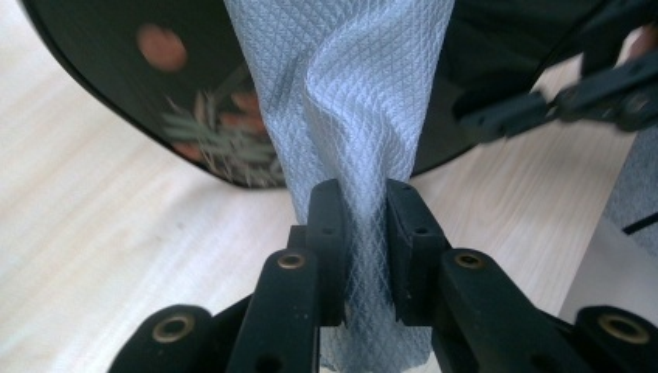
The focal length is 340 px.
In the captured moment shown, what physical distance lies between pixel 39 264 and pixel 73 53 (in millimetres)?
150

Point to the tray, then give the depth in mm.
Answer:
[155, 84], 132 mm

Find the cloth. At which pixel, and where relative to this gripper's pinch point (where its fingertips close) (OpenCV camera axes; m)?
(349, 117), offset (-0.004, -0.025, -0.026)

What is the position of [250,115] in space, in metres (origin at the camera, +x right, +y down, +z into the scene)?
(-0.036, -0.032, 0.152)

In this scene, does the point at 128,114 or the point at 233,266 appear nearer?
the point at 128,114

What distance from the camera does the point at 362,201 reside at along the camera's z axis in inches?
3.48

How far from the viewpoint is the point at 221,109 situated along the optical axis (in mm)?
147

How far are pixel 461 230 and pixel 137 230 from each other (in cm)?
21.2

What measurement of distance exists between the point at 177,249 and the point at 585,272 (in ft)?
1.067

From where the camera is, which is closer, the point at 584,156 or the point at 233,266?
the point at 233,266

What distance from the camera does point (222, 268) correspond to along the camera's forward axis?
20.9 centimetres

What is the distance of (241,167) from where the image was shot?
0.193 metres

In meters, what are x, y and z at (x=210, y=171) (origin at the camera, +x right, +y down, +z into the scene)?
(-0.069, -0.009, 0.195)

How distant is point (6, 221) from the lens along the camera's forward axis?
203 mm

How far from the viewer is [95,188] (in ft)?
0.702

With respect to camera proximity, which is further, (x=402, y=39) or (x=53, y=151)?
(x=53, y=151)

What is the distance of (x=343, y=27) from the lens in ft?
0.293

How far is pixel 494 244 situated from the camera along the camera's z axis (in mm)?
231

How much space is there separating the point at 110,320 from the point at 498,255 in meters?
0.247
